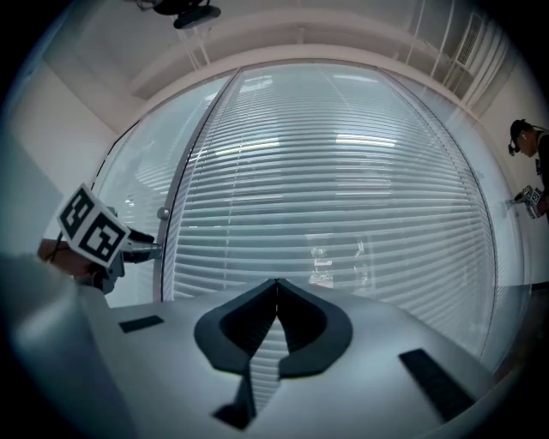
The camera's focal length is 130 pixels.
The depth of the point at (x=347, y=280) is 18.8cm.
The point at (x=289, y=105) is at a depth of 35.8cm.
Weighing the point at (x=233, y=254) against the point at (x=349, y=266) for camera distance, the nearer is the point at (x=349, y=266).
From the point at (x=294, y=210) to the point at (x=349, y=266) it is 14.0cm.
